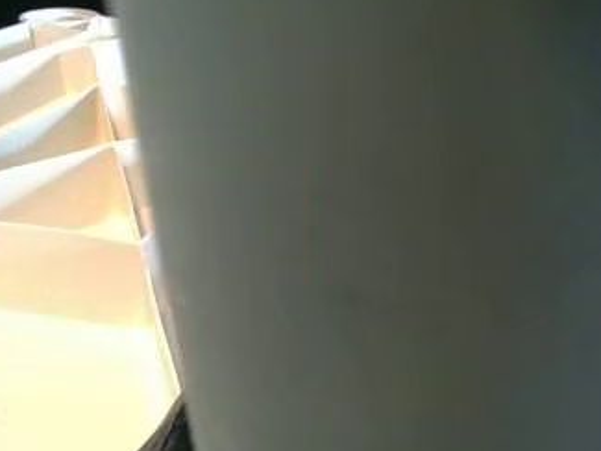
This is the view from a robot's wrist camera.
**Question:** Please tell me the depth of the point at <224, 119> as seen from the camera. Answer in cm. No need to be exact.
**Answer:** 5 centimeters.

**Question:** Could you estimate how far the point at <459, 359> is from the camera (cm)? No need to be exact.
**Answer:** 5 centimeters.

**Question:** For this image, determine the depth of the point at <518, 117>. Answer in cm. No need to be exact.
**Answer:** 4 centimeters.

**Question:** How far away from the viewer does the point at <302, 58> sit (cm)? No need to be exact.
**Answer:** 5 centimeters.

**Question:** Tell me the distance from the camera to the point at <228, 65>. Answer in cm. No need to be exact.
**Answer:** 5 centimeters.

**Question:** Let me know the depth of the point at <320, 152>. Answer in cm. No need to be exact.
**Answer:** 5 centimeters.

**Question:** What is the true 3D distance from the point at <269, 265> to the point at <320, 152> (cm)? No need to be exact.
**Answer:** 1 centimeter.

